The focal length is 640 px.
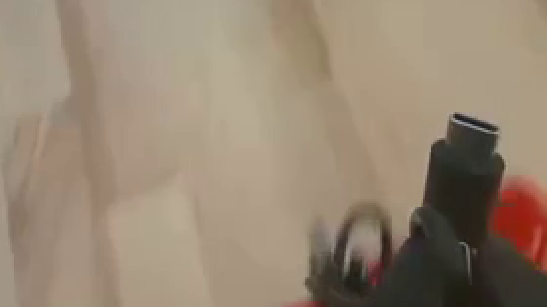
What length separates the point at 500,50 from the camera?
12.06 inches

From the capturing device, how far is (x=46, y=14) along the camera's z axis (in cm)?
41.6

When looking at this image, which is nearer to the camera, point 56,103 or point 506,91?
point 506,91

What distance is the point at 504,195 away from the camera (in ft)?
0.72

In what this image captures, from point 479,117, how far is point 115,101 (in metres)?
0.20

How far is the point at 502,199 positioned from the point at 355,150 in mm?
101

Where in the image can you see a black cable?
[465, 166]

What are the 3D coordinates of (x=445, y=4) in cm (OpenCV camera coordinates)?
(9.2, -7.9, 32.8)

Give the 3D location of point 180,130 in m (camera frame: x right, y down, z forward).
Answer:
(-0.046, -0.012, 0.347)

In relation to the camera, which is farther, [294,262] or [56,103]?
[56,103]

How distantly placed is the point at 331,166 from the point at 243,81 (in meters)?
0.07

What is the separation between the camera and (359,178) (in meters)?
0.30

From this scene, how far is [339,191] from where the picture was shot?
11.92 inches

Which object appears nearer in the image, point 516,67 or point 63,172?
point 516,67

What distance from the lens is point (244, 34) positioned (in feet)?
1.19

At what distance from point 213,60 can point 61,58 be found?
0.10 meters

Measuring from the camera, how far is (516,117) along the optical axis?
289 millimetres

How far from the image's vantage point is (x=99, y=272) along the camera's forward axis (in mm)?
327
